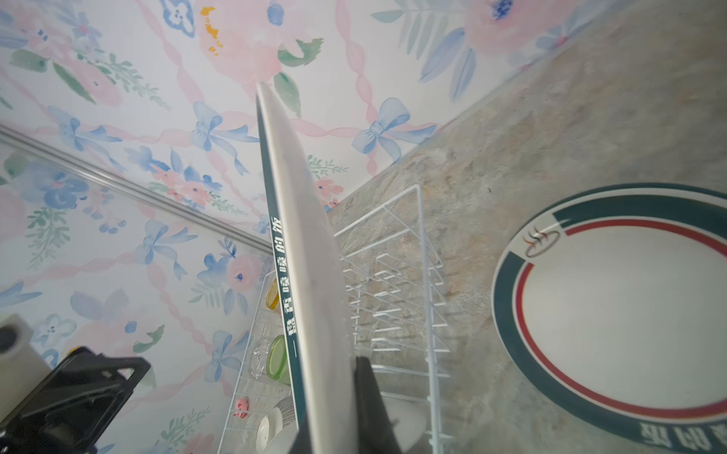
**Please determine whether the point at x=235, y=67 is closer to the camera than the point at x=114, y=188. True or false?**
True

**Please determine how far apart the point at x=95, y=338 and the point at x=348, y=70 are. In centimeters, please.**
88.7

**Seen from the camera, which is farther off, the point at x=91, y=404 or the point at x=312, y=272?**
point at x=91, y=404

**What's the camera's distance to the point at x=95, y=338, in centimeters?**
67.7

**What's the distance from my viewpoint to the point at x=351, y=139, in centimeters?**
56.6

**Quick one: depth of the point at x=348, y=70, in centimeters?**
44.8

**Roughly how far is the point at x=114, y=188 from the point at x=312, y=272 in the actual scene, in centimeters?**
102.2

